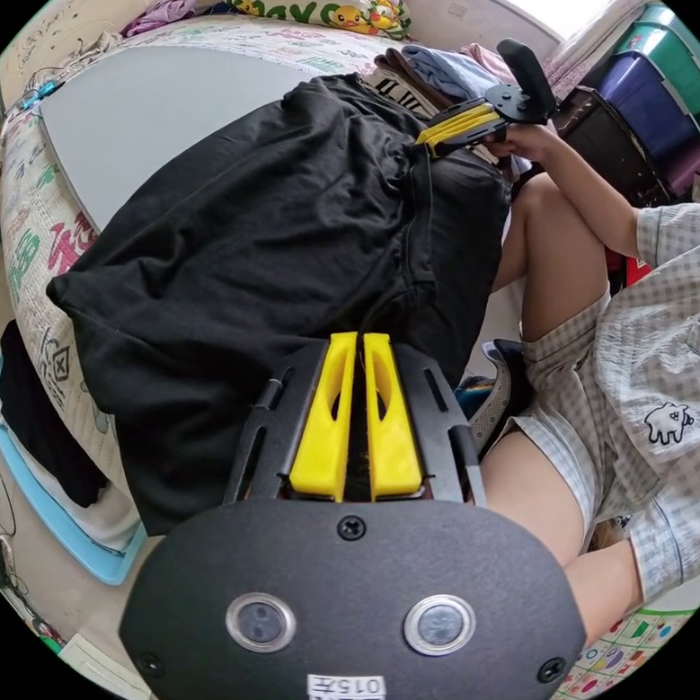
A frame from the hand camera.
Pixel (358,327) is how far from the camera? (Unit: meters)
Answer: 0.177
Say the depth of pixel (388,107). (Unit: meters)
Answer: 0.267
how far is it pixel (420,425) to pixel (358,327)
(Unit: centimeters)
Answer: 11.0
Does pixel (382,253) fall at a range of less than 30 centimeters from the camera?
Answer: Yes
